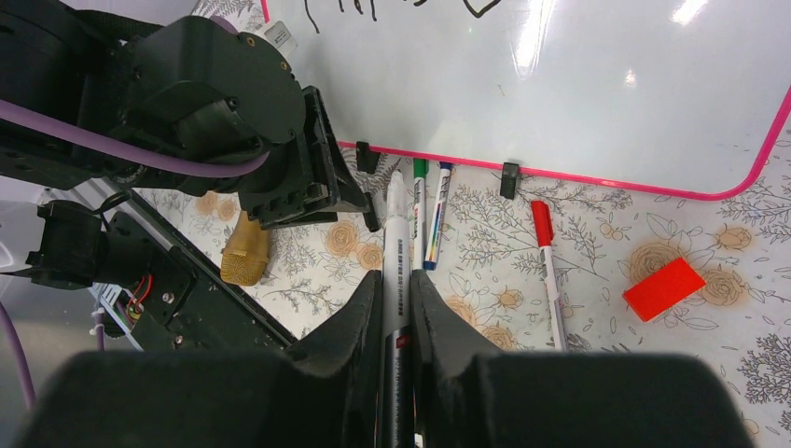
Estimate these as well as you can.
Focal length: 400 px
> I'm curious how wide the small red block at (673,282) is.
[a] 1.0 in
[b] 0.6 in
[a] 1.0 in
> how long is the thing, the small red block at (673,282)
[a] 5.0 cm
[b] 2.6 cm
[a] 5.0 cm
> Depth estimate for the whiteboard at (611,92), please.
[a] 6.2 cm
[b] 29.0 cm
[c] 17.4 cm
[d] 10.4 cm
[b] 29.0 cm
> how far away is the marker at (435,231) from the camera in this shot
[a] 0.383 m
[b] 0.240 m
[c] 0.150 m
[a] 0.383 m
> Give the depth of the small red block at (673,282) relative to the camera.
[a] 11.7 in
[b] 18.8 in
[a] 11.7 in
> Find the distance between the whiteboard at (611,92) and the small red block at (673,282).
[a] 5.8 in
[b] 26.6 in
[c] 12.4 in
[a] 5.8 in
